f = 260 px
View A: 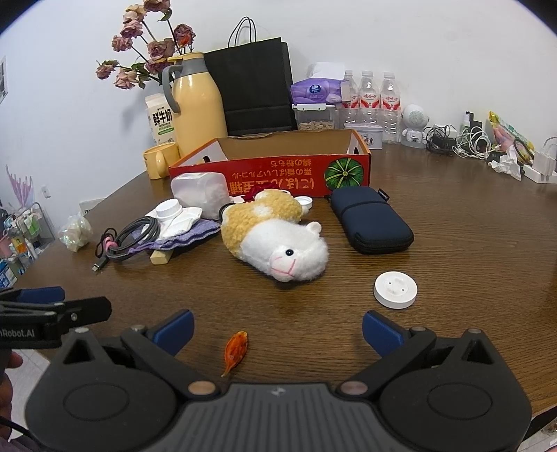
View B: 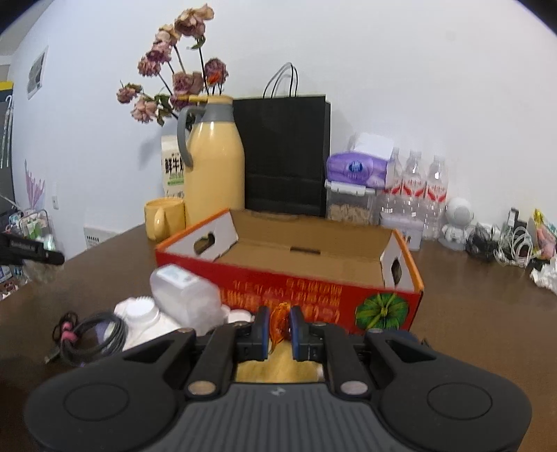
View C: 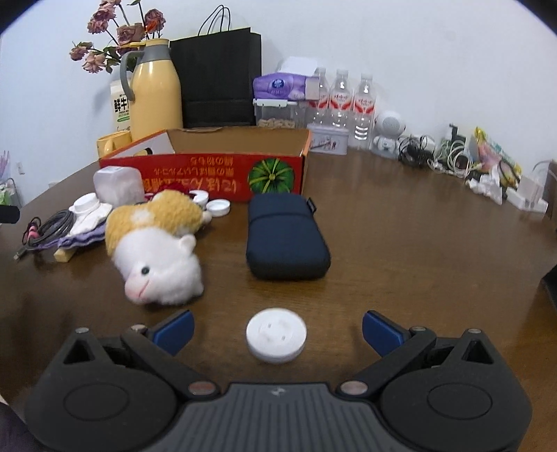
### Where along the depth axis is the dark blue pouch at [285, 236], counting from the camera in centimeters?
Approximately 23.1 cm.

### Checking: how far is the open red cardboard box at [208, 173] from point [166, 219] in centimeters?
Roughly 12.9 cm.

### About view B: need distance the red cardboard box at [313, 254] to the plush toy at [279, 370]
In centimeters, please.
Roughly 33.7 cm.

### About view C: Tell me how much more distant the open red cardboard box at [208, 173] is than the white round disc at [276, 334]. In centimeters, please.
Roughly 15.4 cm.

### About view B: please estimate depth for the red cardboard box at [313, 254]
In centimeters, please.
Roughly 49.1 cm from the viewpoint.

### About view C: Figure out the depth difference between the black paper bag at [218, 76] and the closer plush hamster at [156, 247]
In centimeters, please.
Just about 36.5 cm.

